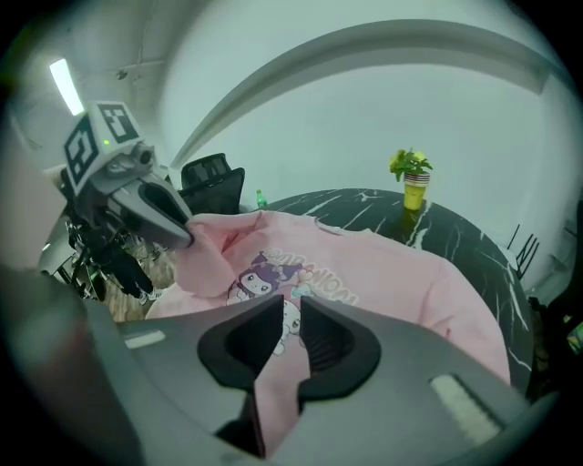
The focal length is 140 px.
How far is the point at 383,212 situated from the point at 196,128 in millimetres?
1903

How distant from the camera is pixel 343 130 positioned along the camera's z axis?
638 mm

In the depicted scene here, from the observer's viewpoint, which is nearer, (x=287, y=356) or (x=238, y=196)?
(x=287, y=356)

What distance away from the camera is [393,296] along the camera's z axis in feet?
0.503

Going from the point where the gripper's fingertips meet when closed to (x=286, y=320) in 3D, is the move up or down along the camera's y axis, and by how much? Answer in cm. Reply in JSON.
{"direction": "down", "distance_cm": 6.8}

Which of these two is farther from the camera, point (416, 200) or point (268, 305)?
point (416, 200)

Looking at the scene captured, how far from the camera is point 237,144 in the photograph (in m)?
1.121

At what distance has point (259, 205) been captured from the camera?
0.859 metres

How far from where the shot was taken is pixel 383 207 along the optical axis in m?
0.366

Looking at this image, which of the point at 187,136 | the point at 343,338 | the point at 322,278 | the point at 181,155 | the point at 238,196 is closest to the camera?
the point at 343,338

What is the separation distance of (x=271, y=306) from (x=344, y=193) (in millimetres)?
525

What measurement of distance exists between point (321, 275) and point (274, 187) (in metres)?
1.050

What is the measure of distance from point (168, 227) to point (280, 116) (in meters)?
1.017

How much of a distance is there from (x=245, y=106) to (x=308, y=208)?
1.113 meters

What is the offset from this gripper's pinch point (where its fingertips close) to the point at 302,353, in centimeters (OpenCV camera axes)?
(1.5, 8.5, 1.5)

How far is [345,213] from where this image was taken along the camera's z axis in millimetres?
381

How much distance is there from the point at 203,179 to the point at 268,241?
704 millimetres

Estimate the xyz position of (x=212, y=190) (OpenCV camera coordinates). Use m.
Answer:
(-0.525, -0.246, 0.775)

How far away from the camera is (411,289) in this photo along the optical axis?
0.500 ft

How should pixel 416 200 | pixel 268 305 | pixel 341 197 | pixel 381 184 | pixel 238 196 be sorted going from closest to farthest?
1. pixel 268 305
2. pixel 416 200
3. pixel 341 197
4. pixel 381 184
5. pixel 238 196

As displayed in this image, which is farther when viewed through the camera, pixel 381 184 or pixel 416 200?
pixel 381 184

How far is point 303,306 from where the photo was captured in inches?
3.90

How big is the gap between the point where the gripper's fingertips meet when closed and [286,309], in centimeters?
9.0

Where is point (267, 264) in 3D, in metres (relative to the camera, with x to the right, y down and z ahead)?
(-0.054, 0.067, 0.253)

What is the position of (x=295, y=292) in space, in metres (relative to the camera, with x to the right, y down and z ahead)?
(0.000, 0.096, 0.197)

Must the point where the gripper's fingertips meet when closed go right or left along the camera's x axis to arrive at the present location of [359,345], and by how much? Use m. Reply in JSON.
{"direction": "right", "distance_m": 0.036}

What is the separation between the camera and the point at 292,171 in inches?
37.82
